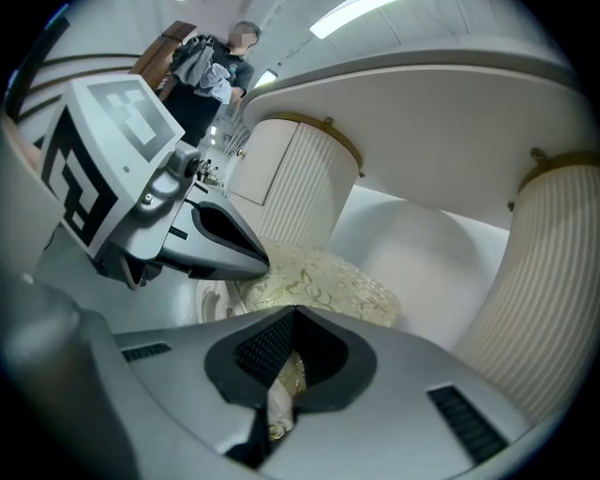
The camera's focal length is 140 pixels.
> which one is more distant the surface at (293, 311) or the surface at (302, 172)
The surface at (302, 172).
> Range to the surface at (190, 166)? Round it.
9 centimeters.
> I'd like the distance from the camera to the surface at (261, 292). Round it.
14 centimeters.
